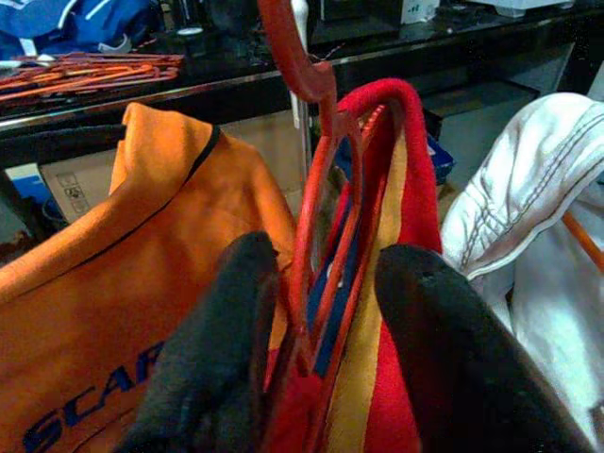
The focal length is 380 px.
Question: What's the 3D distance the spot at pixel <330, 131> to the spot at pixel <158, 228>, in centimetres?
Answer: roughly 13.6 centimetres

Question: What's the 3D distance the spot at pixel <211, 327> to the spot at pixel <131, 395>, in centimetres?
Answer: roughly 20.9 centimetres

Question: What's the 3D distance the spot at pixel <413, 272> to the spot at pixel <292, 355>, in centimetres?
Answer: roughly 4.0 centimetres

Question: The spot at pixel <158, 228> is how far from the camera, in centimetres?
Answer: roughly 20.6 centimetres

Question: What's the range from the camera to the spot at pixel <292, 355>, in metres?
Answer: roughly 0.099 metres

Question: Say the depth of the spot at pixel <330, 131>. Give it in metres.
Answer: roughly 0.104 metres

